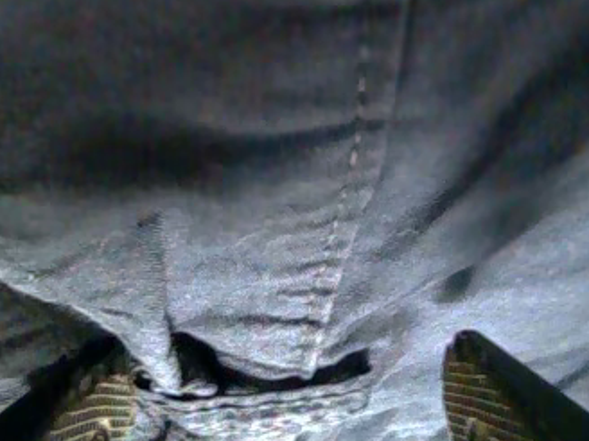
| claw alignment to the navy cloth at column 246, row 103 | Left by 4 millimeters, up by 45 millimeters |
